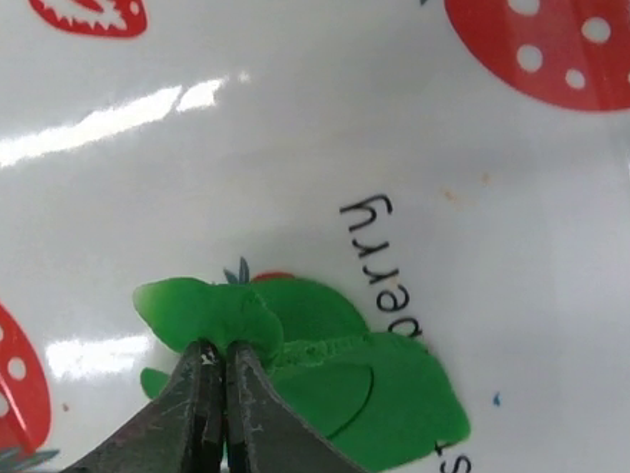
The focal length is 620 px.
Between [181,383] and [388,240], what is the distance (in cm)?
11.3

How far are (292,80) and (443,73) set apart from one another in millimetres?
46

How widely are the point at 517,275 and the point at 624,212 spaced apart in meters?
0.038

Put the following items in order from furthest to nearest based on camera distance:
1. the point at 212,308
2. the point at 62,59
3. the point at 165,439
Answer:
1. the point at 62,59
2. the point at 212,308
3. the point at 165,439

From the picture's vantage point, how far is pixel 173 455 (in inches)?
3.05

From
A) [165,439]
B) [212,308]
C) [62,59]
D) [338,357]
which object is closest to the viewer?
[165,439]

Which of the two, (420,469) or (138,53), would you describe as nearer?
(138,53)

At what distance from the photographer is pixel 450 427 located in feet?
0.722

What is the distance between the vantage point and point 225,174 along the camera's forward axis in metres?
0.199

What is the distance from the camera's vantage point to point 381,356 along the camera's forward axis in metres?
0.211

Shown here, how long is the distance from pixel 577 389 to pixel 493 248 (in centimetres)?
5.9

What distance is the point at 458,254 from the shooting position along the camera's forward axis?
210 millimetres

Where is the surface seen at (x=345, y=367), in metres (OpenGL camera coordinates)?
(0.010, -0.044, -0.209)

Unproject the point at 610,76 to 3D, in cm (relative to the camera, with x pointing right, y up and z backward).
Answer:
(8.9, 4.8, -20.1)

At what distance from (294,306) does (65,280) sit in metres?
0.078

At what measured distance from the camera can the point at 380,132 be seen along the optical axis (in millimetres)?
200

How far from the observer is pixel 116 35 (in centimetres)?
18.7

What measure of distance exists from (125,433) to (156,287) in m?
0.061

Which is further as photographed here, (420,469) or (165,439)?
(420,469)

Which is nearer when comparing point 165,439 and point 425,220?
point 165,439

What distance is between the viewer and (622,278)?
0.215m

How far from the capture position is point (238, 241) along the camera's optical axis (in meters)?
0.203

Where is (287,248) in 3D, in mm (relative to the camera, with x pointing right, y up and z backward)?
(-10, -4, -205)
